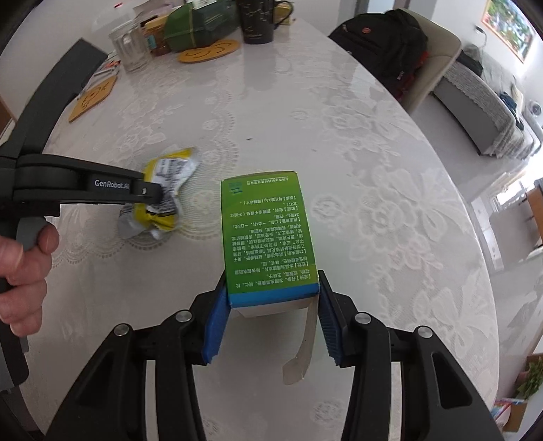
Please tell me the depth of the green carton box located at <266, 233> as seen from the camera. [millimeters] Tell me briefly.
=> The z-distance from the camera to the green carton box located at <266, 233> is 112 millimeters.
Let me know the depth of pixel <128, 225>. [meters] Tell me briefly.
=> The z-distance from the camera to pixel <128, 225> is 0.163 meters.
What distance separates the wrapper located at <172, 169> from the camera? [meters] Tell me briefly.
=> In this image, the depth of the wrapper located at <172, 169> is roughly 0.183 meters.
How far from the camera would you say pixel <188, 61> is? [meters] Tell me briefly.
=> Seen from the camera, pixel <188, 61> lies at a depth of 0.325 meters.
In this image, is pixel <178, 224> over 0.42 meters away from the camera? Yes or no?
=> No
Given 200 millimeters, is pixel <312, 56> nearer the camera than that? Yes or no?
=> No
